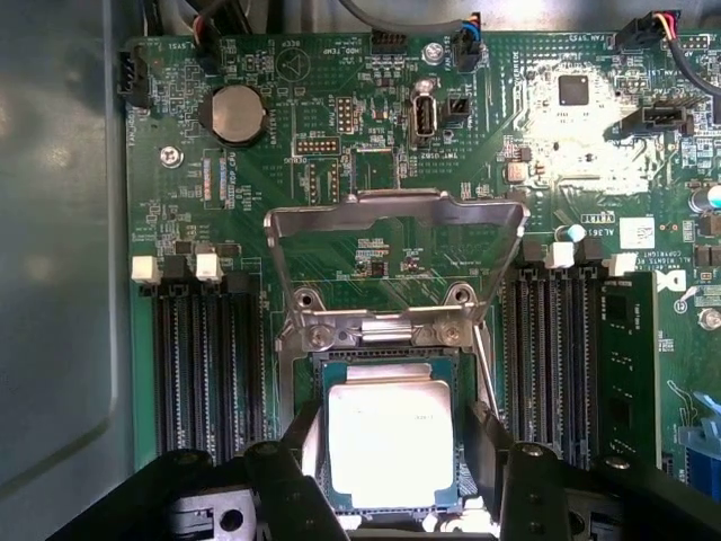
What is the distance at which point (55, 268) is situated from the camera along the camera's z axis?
12.3 centimetres

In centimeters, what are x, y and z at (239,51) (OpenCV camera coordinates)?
(-4.4, -8.1, 15.9)

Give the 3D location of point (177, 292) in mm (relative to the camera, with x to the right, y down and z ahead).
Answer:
(-60, 6, 146)

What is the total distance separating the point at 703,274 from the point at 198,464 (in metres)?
0.181

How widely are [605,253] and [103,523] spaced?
0.552 ft

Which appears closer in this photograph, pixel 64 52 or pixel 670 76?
pixel 64 52

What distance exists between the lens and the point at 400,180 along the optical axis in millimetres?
161

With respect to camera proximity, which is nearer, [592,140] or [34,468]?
[34,468]

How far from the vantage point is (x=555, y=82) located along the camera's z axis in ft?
0.530

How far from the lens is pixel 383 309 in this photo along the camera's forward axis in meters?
0.160

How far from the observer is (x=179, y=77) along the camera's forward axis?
15.9cm

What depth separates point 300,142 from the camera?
6.28 inches

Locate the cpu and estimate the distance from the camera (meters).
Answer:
(389, 443), 0.151 meters

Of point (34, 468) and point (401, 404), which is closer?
point (34, 468)

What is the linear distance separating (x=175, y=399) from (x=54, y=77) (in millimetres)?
107

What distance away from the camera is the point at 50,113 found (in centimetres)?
12.2

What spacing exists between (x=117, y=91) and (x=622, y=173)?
18.1 centimetres

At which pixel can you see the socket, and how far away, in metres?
(389, 361), 0.154 metres

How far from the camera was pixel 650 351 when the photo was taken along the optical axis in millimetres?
131
